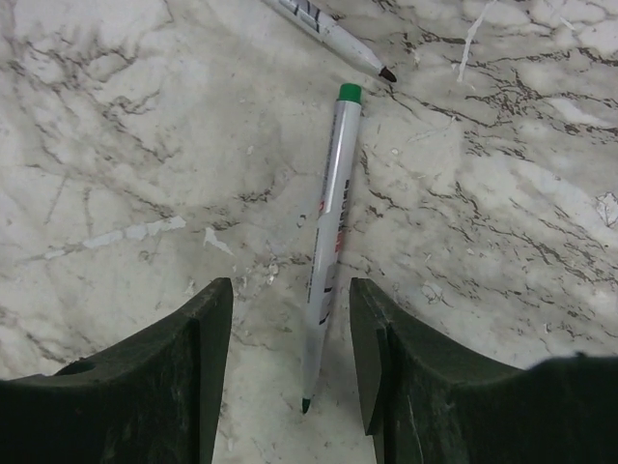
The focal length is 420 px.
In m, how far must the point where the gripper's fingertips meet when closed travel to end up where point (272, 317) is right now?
0.040

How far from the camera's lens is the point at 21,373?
228 mm

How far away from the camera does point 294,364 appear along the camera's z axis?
0.180m

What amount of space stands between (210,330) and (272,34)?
0.453 ft

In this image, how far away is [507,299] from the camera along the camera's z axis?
155 millimetres

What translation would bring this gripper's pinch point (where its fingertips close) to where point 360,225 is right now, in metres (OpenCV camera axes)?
(0.027, -0.022, 0.024)

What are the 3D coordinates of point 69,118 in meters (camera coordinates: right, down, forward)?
(-0.128, -0.061, 0.223)

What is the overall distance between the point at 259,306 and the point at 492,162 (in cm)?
11.3

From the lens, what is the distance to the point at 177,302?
7.83 inches

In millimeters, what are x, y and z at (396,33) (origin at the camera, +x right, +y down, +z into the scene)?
(36, -81, 171)

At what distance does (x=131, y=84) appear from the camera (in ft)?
0.692

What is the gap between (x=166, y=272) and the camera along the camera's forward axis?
201 mm

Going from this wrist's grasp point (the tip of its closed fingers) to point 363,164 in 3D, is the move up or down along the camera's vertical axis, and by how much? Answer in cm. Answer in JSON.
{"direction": "up", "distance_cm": 4.7}

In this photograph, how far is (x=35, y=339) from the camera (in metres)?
0.226

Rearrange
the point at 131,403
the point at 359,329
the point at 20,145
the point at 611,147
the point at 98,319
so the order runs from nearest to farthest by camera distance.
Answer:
the point at 131,403 → the point at 359,329 → the point at 611,147 → the point at 98,319 → the point at 20,145

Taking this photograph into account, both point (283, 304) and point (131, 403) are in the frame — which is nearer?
point (131, 403)

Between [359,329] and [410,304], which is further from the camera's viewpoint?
[410,304]

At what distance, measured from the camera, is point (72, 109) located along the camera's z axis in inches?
8.75

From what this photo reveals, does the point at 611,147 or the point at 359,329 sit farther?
the point at 611,147

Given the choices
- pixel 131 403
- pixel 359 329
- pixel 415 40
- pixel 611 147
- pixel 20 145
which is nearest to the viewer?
pixel 131 403

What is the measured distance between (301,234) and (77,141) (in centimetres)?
13.5

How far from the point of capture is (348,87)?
0.168m

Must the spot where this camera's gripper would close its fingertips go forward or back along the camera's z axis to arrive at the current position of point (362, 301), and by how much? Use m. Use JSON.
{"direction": "back", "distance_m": 0.031}

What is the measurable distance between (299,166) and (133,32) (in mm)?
116

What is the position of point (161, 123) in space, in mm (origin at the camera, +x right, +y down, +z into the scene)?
(-72, -53, 204)

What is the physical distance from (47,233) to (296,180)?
5.69 inches
